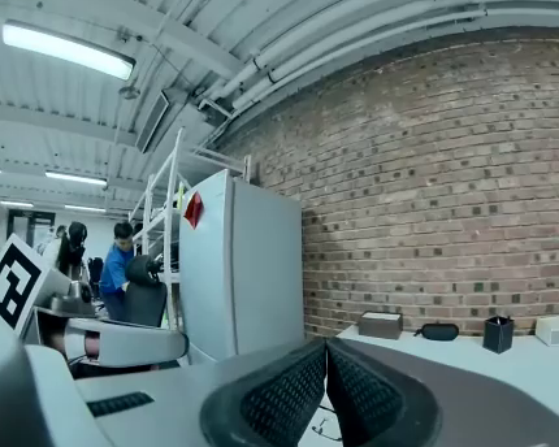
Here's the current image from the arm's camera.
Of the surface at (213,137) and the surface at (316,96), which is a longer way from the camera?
The surface at (213,137) is the more distant one.

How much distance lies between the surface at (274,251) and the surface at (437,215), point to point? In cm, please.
About 83.5 centimeters.

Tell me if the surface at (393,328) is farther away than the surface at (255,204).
no

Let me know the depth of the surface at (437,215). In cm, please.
Approximately 73.7 centimeters.

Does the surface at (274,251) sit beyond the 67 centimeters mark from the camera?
yes

